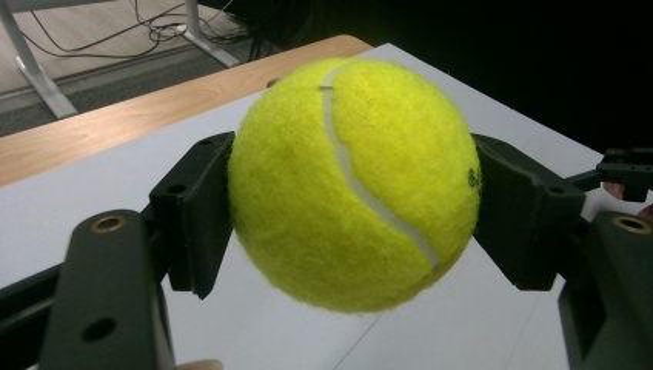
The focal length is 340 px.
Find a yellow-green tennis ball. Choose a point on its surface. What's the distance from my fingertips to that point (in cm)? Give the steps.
Where the fingertips would meet: pixel (341, 170), depth ≈ 10.8 cm
Yellow-green tennis ball: pixel (354, 170), depth ≈ 7.3 cm
Ahead = object depth - fingertip depth = 7.3 - 10.8 = -3.5 cm
Right of the fingertips ≈ 0.1 cm
Down from the fingertips ≈ 0.1 cm
Total distance = sqrt(ahead^2 + right^2 + down^2) = sqrt((-3.5)^2 + 0.1^2 + 0.1^2) = 3.5 cm
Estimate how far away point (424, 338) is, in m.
0.258
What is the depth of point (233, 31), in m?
2.158
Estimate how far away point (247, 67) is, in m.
0.541
